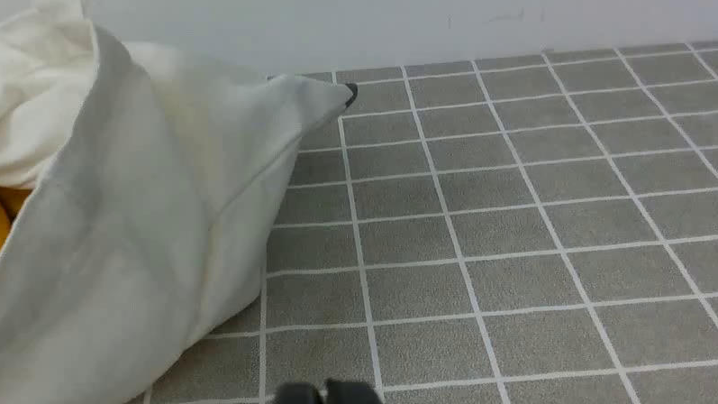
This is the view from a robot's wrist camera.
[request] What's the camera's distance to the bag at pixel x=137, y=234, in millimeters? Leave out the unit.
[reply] 300
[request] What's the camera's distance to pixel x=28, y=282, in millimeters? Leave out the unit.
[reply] 255
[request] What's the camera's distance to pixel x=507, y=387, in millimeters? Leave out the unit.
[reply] 344
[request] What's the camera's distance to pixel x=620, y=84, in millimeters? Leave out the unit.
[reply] 578
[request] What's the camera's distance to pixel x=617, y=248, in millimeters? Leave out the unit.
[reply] 425
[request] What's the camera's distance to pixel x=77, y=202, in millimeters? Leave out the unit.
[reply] 267
